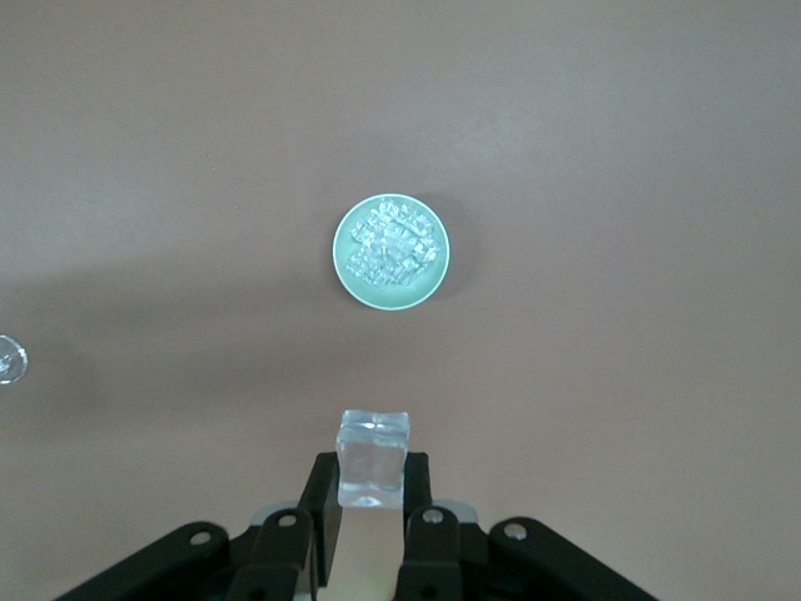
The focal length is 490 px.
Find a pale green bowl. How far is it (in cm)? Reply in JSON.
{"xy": [396, 297], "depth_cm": 58.7}
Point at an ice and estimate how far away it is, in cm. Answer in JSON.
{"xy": [371, 438], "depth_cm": 15.7}
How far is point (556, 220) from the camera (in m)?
0.594
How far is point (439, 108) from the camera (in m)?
0.570
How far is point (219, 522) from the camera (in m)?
0.706
